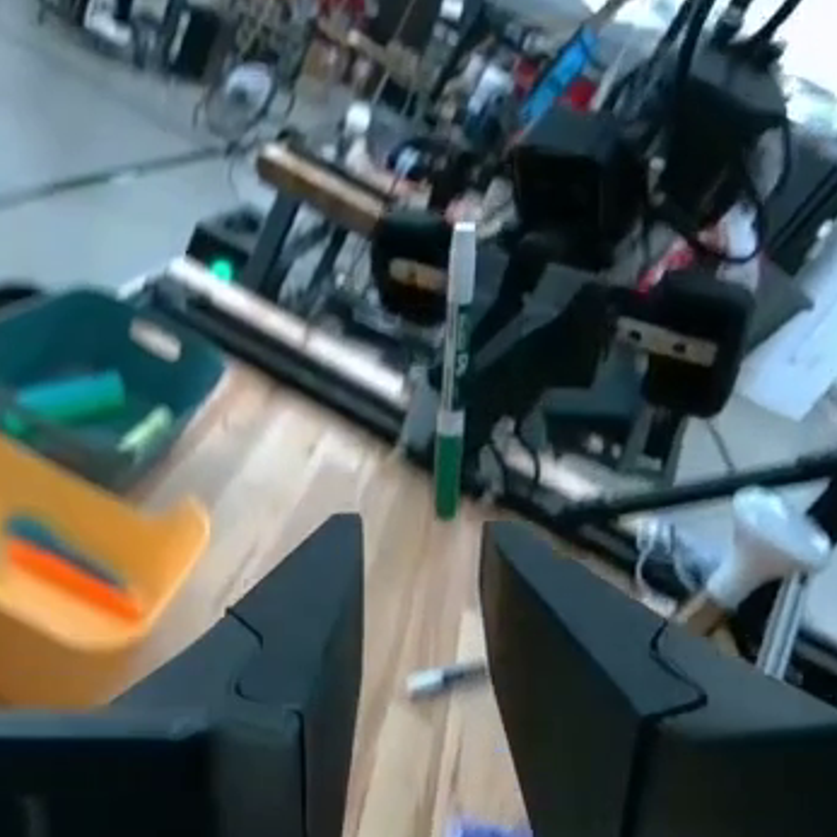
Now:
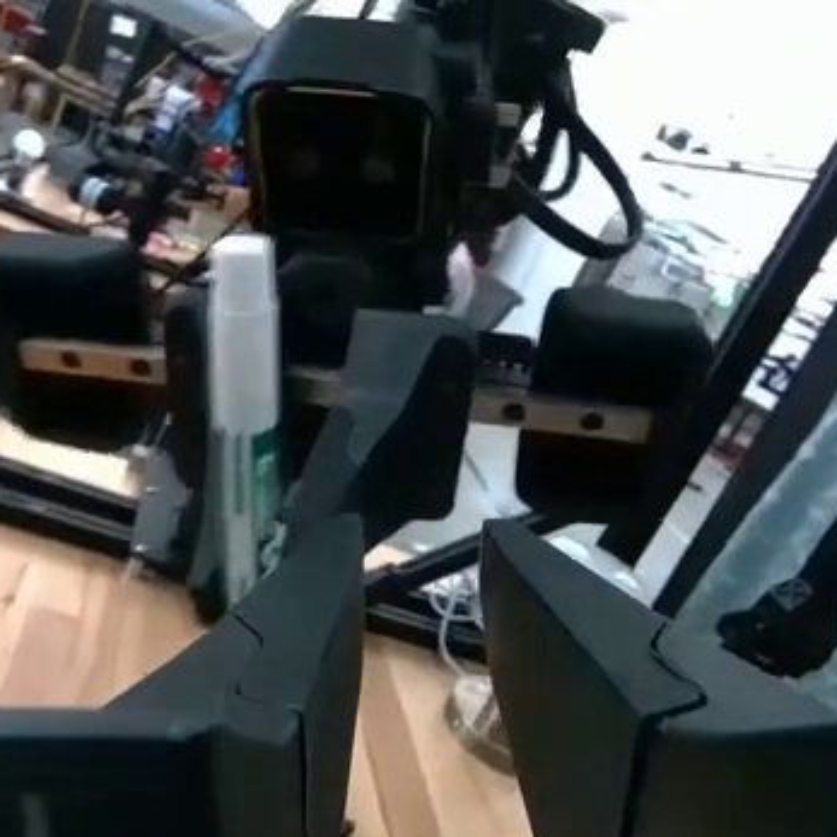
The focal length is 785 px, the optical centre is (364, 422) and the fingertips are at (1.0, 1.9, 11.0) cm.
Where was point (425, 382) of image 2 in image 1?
[574, 306]
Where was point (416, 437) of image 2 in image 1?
[566, 335]
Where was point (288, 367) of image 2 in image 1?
[512, 291]
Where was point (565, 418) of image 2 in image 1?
[664, 344]
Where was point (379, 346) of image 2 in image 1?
[552, 283]
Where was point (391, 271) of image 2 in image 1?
[581, 246]
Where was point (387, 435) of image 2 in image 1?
[543, 327]
